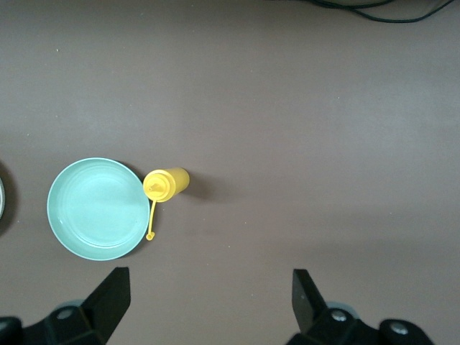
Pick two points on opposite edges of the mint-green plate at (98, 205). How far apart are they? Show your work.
True size ≈ 19.6 cm
Endpoints: (98, 158), (98, 259)
Size in pixels = 259 - 158 = 101 px
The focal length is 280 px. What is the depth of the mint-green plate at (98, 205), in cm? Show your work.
Depth = focal length · true size / size in pixels = 280 · 19.6 / 101 = 54.3 cm
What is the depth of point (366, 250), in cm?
54.2
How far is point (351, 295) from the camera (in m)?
0.550
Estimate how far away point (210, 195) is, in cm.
54.3
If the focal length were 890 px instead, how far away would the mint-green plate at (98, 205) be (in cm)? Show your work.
Depth = focal length · true size / size in pixels = 890 · 19.6 / 101 = 172.7 cm
